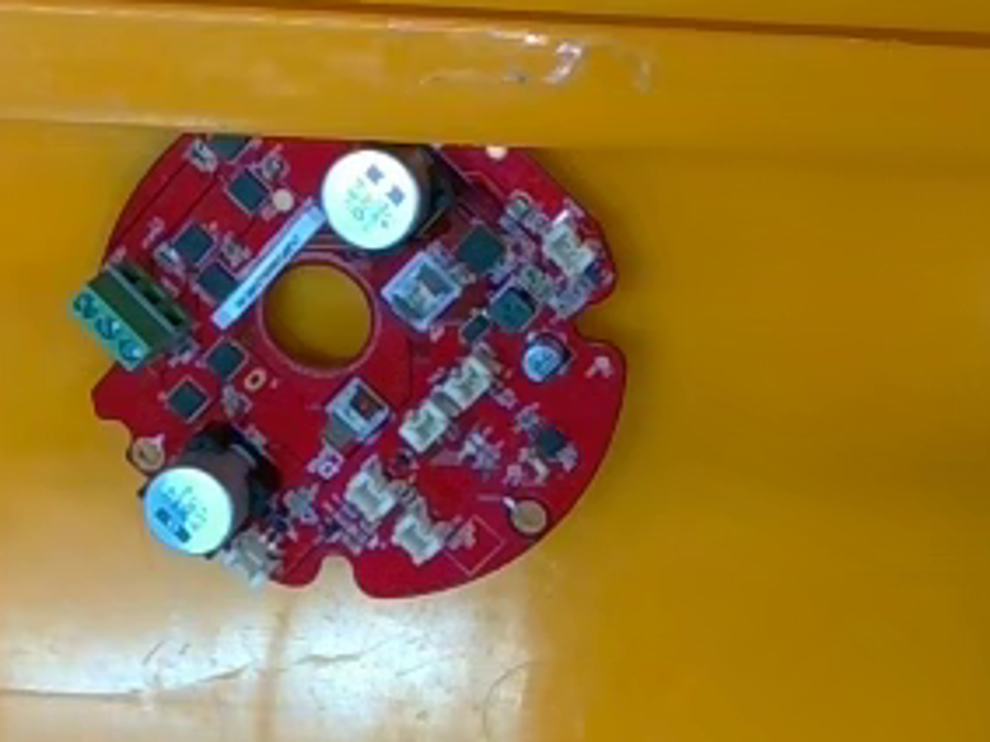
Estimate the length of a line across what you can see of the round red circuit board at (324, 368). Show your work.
True span ≈ 8.5 cm
Opposite edges: (110, 358), (624, 382)
Span in pixels = √((624 − 110)² + (382 − 358)²) = 515 px
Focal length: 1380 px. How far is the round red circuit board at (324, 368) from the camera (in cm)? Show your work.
Distance from the camera = focal length × true span / span in pixels = 1380 × 8.5 / 515 = 22.8 cm
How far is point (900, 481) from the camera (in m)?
0.255
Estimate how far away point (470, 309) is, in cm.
22.6
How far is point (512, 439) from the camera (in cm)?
23.4
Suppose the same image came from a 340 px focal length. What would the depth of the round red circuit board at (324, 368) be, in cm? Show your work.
Distance from the camera = focal length × true span / span in pixels = 340 × 8.5 / 515 = 5.6 cm
